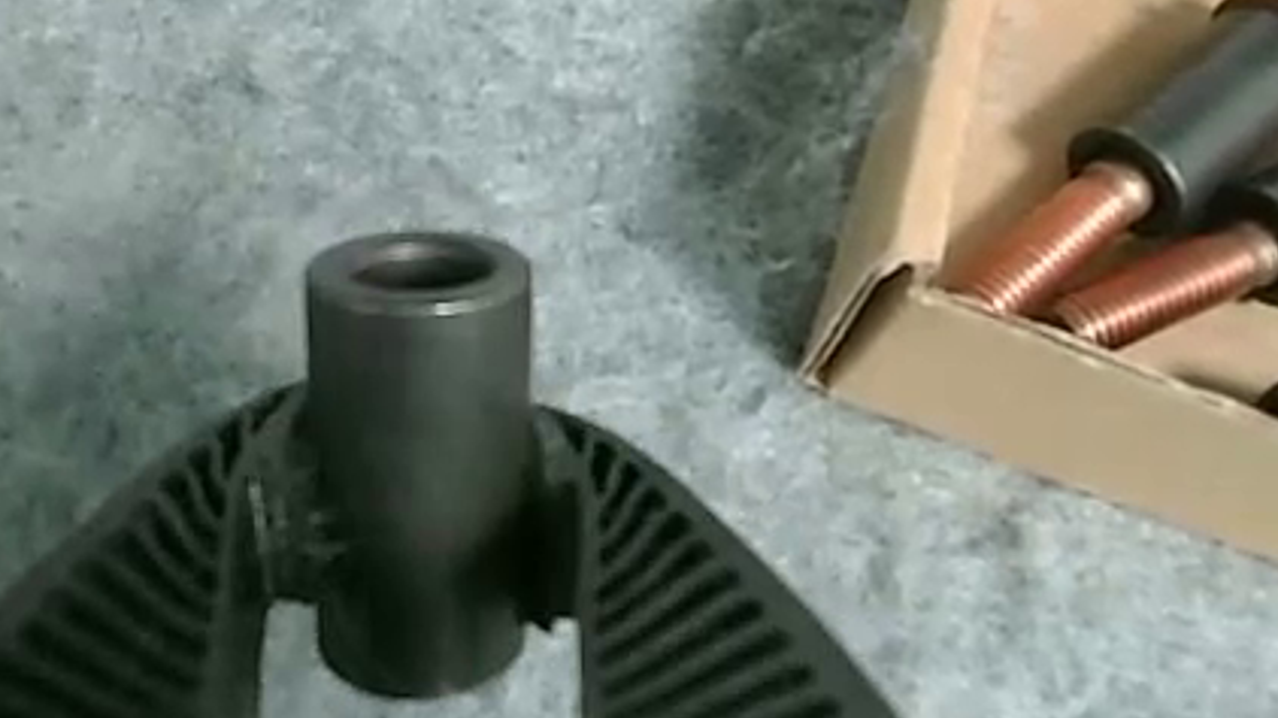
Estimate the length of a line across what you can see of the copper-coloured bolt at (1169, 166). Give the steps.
Real size ~ 1.4 cm
Edges: (1125, 118), (1203, 203)
Size in the image = sqrt((1203 - 1125)**2 + (203 - 118)**2) = 115 px
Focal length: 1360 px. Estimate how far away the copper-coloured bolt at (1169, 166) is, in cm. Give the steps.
Distance = focal length * real size / size in the image = 1360 * 1.4 / 115 = 16.6 cm
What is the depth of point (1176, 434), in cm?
14.7
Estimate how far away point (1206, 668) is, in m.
0.156
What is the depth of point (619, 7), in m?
0.198
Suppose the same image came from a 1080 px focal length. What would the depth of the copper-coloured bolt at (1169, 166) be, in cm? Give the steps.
Distance = focal length * real size / size in the image = 1080 * 1.4 / 115 = 13.1 cm
